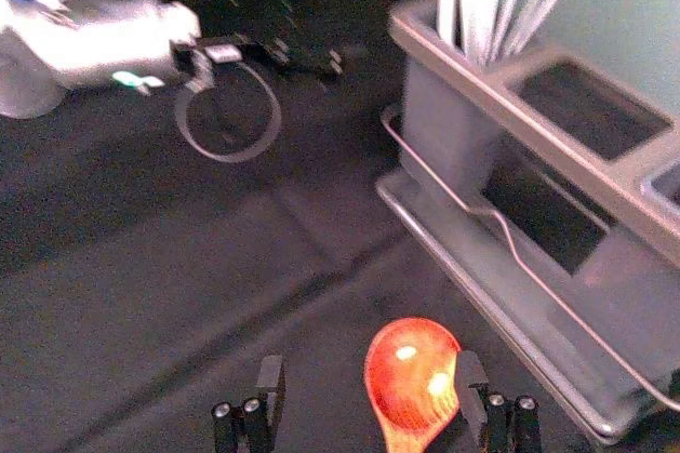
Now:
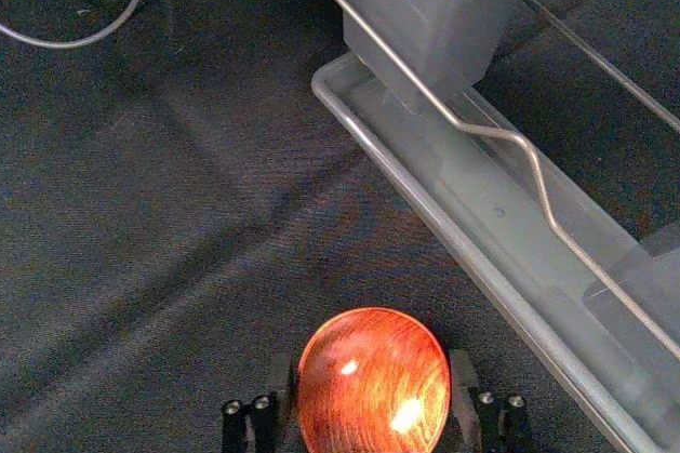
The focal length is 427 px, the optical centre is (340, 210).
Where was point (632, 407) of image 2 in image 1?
[586, 392]
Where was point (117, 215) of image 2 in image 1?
[249, 262]
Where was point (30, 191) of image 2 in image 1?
[195, 246]
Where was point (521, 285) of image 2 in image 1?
[511, 315]
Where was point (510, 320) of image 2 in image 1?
[505, 338]
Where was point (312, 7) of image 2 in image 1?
[374, 140]
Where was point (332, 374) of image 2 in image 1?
[389, 361]
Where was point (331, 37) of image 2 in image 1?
[386, 159]
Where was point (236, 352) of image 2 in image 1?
[325, 350]
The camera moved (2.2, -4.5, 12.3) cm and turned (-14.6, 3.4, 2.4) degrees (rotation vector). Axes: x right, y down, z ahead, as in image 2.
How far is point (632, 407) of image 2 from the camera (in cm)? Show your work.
Same point in image 1: (586, 392)
Lens distortion: small
Without the rotation = (586, 392) rotated by (14.6, -3.4, -2.4) degrees = (543, 262)
Parallax in y = 262 - 407 = -145 px
Pixels from centre = 262 - 210 = 52 px
Depth = (focal length * move down - pixels from centre * move ahead) / parallax = (427 * (-4.5) - 52 * 12.3) / (-145) = (-1921.5 - 639.6) / (-145) = -2561.1 / (-145) = 17.7 cm
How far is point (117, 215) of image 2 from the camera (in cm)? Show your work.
Same point in image 1: (249, 262)
Lens distortion: small
Without the rotation = (249, 262) rotated by (14.6, -3.4, -2.4) degrees = (222, 157)
Parallax in x = 222 - 117 = 105 px
Pixels from centre = 222 - 340 = -118 px
Depth = (focal length * move right - pixels from centre * move ahead) / parallax = (427 * 2.2 - (-118) * 12.3) / 105 = (939.4 - (-1451.4)) / 105 = 2390.8 / 105 = 22.8 cm
